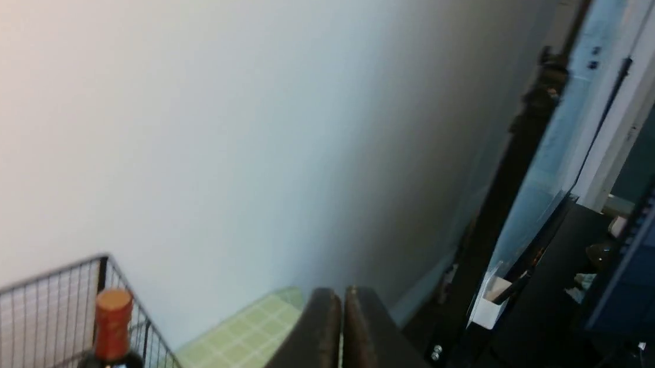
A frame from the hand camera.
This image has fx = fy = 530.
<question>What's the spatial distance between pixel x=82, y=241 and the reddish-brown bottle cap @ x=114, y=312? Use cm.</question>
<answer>13.3</answer>
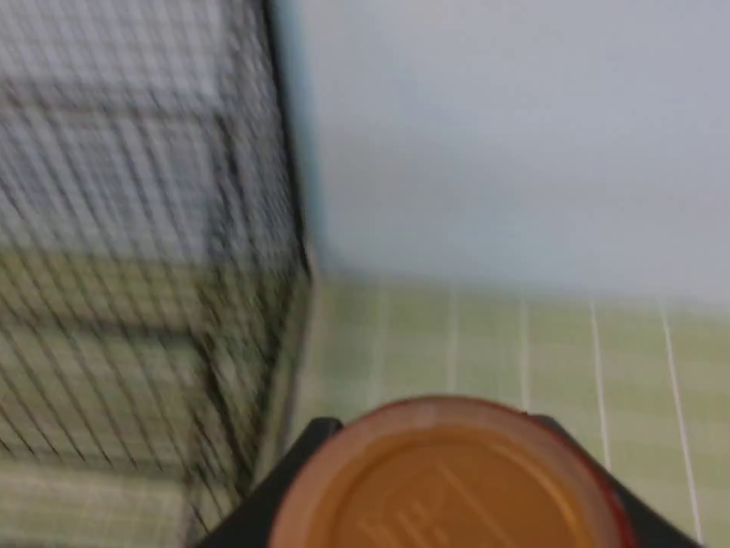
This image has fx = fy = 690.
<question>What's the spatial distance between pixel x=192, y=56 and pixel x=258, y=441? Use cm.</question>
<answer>21.4</answer>
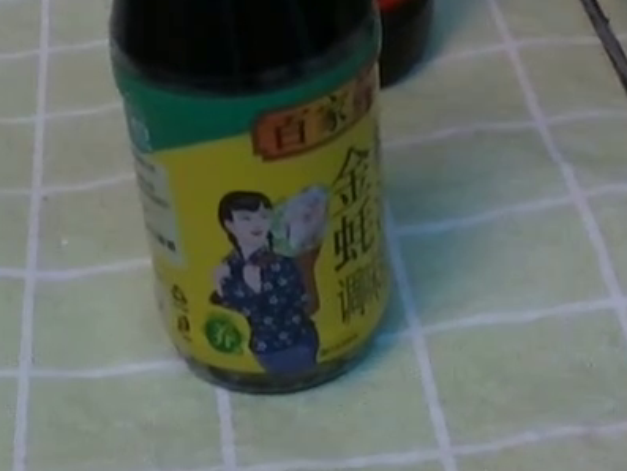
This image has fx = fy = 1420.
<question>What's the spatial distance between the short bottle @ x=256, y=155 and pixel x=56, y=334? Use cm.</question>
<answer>9.7</answer>
